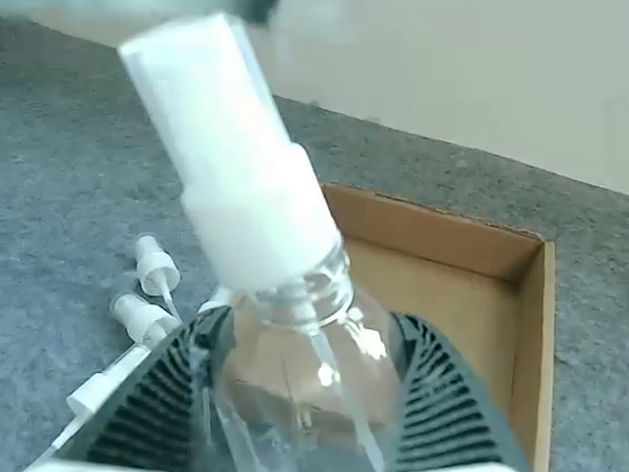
point (280, 81) camera range:
20 inches
the cardboard box at (447, 235) observed depth:
13 inches
depth of point (610, 287):
13 inches
3D distance between the cardboard box at (447, 235) and point (337, 269):
10 inches
camera range gap point (498, 45) over point (94, 443):
13 inches
point (23, 438) vs point (173, 175) closest:
Point (23, 438)
spatial distance point (498, 45) to point (94, 443):
16 inches
point (337, 269) depth:
4 inches
